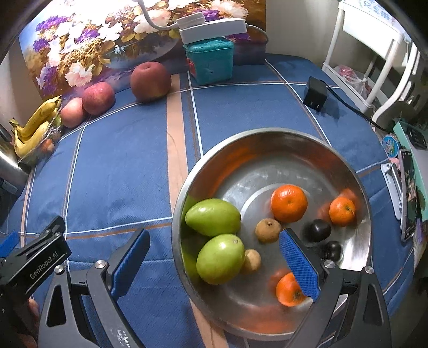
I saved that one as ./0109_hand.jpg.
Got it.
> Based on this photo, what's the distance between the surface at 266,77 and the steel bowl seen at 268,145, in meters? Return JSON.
{"result_m": 0.204}
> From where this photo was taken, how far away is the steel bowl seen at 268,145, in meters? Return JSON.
{"result_m": 0.187}
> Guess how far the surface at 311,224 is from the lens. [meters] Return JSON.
{"result_m": 0.165}
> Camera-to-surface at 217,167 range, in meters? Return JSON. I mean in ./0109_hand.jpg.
{"result_m": 0.175}
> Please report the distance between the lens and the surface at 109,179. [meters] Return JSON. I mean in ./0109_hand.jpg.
{"result_m": 0.201}
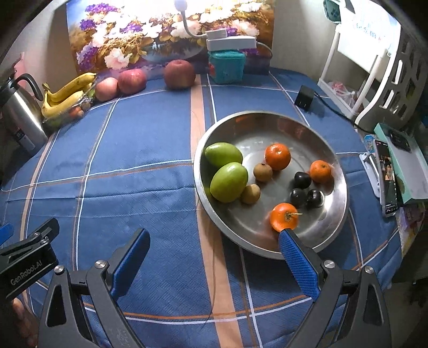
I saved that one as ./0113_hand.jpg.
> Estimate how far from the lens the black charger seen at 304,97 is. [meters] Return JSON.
{"result_m": 0.298}
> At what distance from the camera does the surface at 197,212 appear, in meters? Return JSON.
{"result_m": 0.204}
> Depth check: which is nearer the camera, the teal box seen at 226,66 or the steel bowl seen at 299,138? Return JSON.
{"result": "steel bowl"}
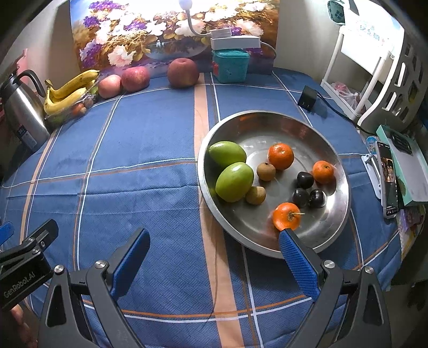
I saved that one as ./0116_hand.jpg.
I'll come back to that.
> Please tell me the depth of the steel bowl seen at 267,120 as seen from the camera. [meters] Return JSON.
{"result_m": 0.258}
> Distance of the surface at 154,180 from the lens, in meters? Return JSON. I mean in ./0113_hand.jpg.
{"result_m": 0.224}
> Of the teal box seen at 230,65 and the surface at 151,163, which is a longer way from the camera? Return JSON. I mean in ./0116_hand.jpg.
{"result": "teal box seen at 230,65"}
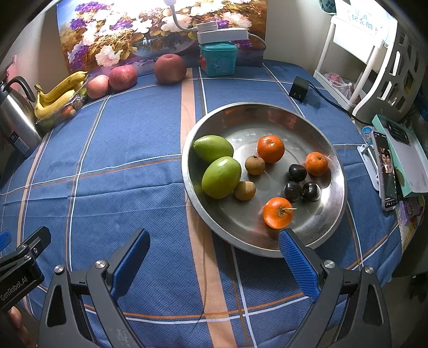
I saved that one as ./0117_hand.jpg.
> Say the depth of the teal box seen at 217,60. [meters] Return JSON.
{"result_m": 0.297}
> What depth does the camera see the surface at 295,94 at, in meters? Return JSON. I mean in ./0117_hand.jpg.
{"result_m": 0.298}
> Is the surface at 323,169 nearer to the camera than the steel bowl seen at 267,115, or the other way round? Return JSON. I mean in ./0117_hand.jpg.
{"result": "surface at 323,169"}
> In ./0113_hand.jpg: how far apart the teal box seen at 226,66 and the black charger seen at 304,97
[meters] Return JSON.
{"result_m": 0.194}
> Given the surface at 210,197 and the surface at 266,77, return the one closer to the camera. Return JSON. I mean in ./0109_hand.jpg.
{"result": "surface at 210,197"}
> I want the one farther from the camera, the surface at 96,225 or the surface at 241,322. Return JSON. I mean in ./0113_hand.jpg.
{"result": "surface at 96,225"}
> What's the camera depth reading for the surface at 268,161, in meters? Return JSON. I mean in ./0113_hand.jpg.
{"result_m": 0.221}
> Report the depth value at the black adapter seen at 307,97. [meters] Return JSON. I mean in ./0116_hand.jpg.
{"result_m": 0.293}
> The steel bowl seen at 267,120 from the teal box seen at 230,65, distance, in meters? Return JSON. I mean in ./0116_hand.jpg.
{"result_m": 0.181}
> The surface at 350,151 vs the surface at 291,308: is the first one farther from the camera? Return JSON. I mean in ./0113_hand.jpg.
{"result": true}
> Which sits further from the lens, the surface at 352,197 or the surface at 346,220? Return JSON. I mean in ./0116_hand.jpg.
{"result": "surface at 352,197"}
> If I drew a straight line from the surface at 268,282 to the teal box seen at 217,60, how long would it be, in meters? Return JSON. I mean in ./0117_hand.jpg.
{"result_m": 0.422}
